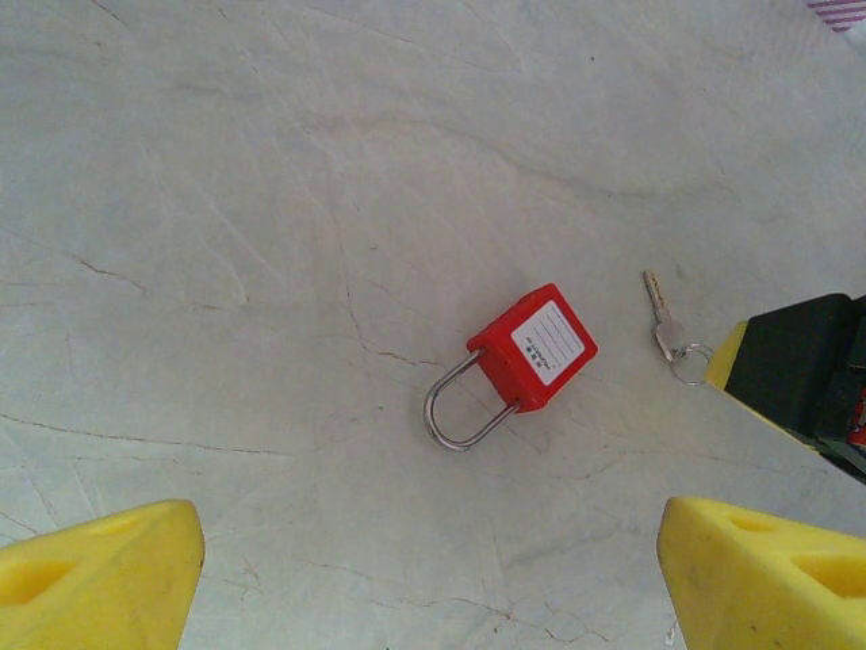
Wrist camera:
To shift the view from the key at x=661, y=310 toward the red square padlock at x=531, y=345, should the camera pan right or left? Left
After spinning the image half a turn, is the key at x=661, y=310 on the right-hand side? No
